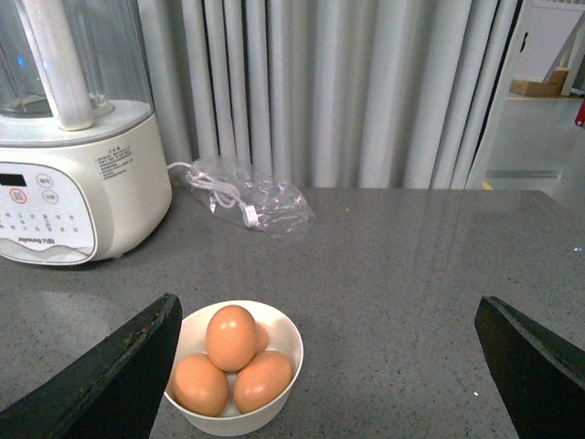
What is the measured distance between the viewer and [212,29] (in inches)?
21.11

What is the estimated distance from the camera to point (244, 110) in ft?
2.008

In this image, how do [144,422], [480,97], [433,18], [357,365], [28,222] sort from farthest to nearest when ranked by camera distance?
1. [480,97]
2. [433,18]
3. [28,222]
4. [357,365]
5. [144,422]

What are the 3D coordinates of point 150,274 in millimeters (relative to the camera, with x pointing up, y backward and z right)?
(-64, -458, -180)

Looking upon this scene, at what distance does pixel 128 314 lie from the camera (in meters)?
0.400

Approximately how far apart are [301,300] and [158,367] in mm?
338

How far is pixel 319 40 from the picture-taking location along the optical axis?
57.5cm

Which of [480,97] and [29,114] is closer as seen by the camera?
[29,114]

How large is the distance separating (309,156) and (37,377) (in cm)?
52.5

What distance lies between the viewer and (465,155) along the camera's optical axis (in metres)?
0.651

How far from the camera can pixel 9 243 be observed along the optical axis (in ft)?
1.392

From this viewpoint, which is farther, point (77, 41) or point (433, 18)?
point (433, 18)

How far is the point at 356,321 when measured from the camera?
0.390 m

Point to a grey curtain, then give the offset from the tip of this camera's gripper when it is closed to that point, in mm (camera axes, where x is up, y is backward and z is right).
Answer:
[320,91], offset (246, -514, 38)

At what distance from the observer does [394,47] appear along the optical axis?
556 millimetres

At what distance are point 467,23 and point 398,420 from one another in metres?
0.543

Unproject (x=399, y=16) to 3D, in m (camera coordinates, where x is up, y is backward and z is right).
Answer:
(0.305, -0.531, 0.157)

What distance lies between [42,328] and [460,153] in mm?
673
